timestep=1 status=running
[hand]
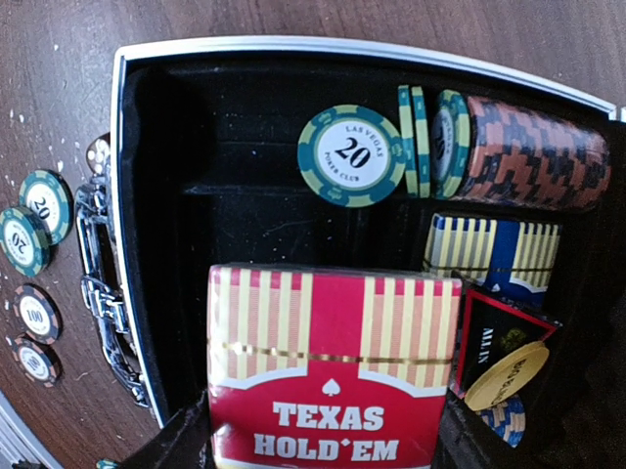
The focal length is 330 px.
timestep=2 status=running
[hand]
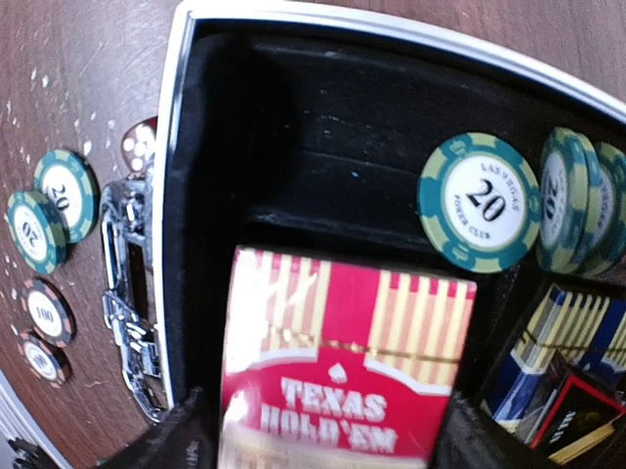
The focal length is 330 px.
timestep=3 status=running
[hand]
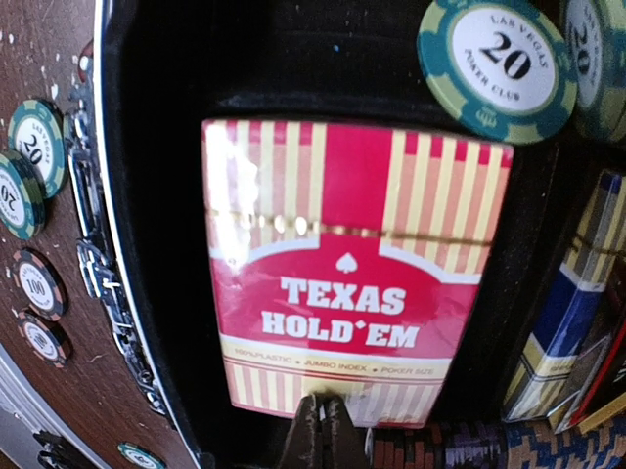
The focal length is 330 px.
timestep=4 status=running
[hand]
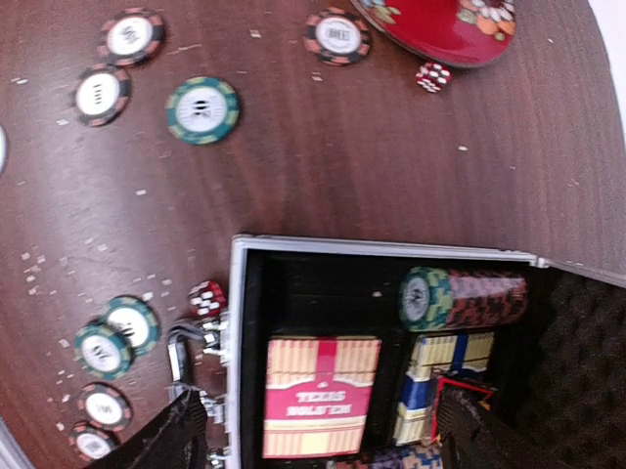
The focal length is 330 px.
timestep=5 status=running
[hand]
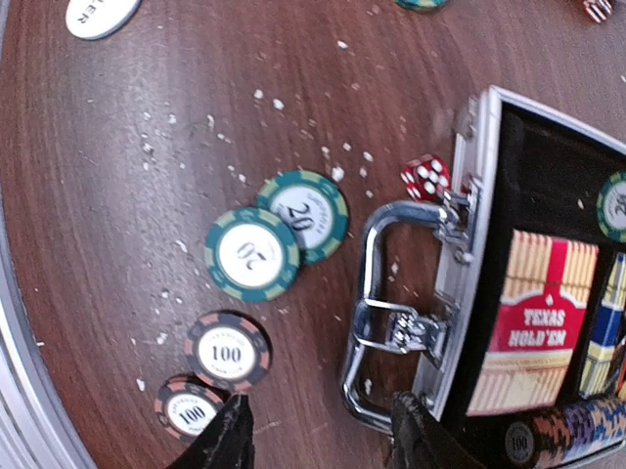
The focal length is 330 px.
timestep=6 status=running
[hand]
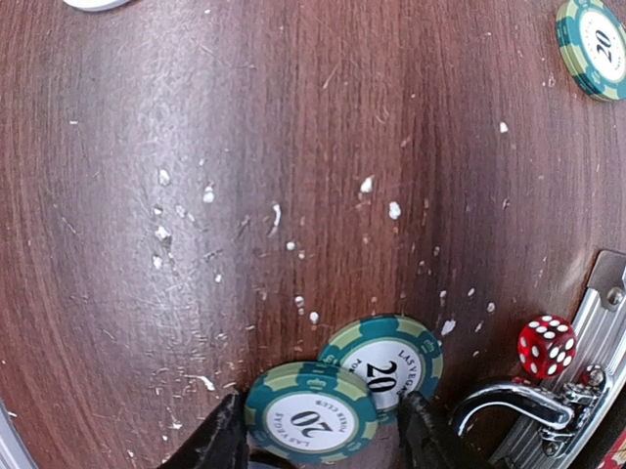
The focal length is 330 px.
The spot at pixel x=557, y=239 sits 9 cm from the camera.
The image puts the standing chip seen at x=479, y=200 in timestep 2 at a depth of 8 cm.
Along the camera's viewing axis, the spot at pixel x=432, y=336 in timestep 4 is 20 cm out.
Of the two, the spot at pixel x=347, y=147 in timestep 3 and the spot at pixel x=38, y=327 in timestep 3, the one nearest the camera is the spot at pixel x=347, y=147 in timestep 3.
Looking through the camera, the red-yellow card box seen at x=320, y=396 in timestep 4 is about 18 cm away.
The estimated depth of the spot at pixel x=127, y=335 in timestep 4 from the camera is 17 cm.
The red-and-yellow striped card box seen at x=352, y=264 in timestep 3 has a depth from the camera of 7 cm.
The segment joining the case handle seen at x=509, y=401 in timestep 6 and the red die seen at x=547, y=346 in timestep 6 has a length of 2 cm.
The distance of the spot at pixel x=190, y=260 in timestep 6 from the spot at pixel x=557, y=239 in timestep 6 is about 11 cm.
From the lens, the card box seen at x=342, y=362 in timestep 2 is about 7 cm away.
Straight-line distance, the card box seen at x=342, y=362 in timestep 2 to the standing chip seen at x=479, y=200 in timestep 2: 6 cm.
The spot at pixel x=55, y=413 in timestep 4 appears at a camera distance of 17 cm.
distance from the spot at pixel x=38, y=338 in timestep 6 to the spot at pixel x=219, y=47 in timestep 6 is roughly 11 cm
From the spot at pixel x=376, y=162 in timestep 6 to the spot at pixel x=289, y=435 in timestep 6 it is 8 cm.
